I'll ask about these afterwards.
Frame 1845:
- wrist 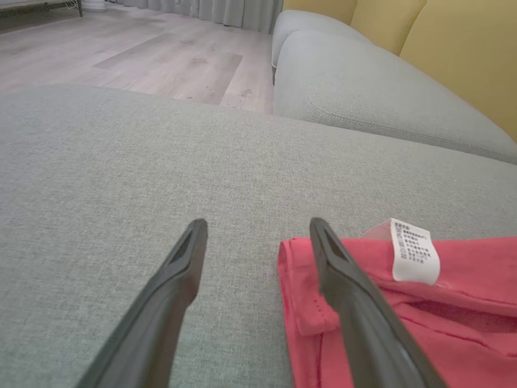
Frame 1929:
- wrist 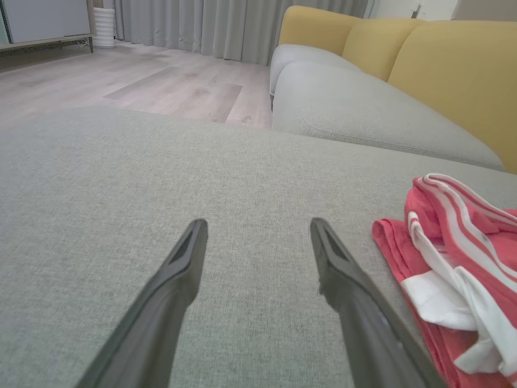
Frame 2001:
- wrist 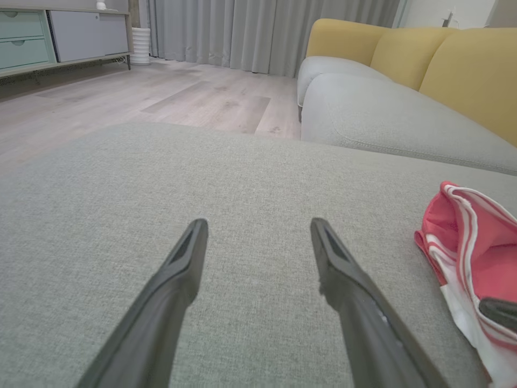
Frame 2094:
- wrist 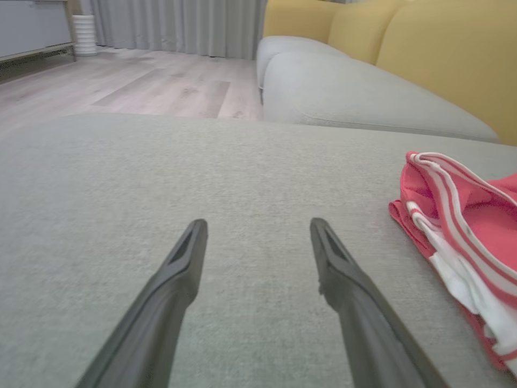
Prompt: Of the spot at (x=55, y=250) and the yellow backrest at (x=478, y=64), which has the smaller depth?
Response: The spot at (x=55, y=250)

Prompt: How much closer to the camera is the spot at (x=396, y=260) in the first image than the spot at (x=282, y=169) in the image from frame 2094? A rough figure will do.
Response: 147 mm

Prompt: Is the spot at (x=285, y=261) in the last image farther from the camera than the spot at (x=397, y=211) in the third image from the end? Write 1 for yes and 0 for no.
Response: 0

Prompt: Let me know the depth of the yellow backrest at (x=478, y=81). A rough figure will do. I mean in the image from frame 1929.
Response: ~867 mm

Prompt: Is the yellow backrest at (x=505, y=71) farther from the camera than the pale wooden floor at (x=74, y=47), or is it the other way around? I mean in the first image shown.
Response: The pale wooden floor

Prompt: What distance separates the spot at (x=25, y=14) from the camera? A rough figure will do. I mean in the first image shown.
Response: ~2078 mm

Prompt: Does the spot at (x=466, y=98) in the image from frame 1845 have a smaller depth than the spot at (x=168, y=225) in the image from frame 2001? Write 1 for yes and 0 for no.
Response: 0

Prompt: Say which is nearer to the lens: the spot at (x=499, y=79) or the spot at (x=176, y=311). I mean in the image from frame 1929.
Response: The spot at (x=176, y=311)

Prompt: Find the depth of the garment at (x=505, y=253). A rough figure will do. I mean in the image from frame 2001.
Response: ~188 mm

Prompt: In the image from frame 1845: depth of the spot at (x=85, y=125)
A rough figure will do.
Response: ~266 mm

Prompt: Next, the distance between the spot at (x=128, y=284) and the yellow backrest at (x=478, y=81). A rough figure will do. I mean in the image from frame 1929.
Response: ~1155 mm

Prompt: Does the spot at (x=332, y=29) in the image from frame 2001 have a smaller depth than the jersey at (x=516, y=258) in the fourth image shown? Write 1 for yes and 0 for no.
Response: 0

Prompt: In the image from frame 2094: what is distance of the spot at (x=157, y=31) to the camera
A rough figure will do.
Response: ~3286 mm

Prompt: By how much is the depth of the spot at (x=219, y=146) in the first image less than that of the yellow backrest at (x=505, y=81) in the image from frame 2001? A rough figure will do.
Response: 618 mm

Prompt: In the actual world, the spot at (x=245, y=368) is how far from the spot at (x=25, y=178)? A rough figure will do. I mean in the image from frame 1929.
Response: ~251 mm

